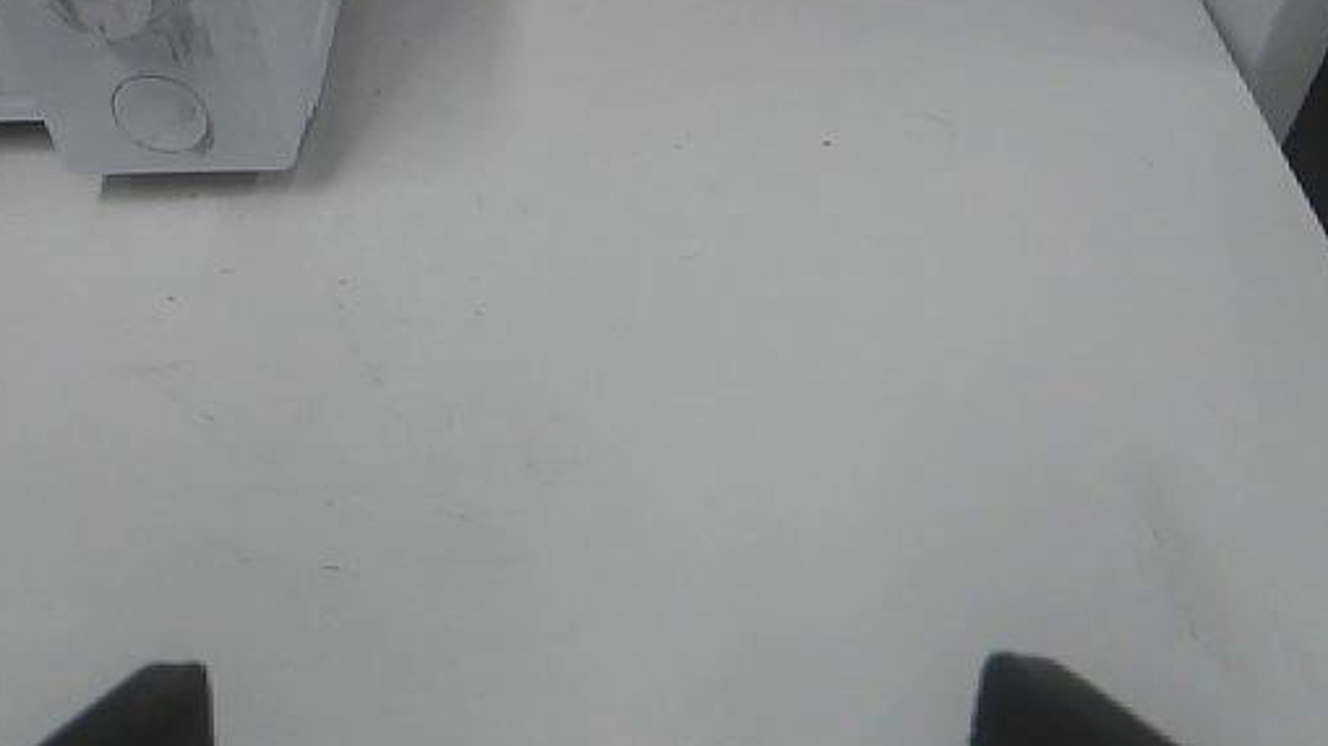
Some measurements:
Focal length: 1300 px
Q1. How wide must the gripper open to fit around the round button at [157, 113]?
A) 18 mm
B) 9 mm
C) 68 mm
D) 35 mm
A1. D

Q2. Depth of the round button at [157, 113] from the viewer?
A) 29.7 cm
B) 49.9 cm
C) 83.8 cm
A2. B

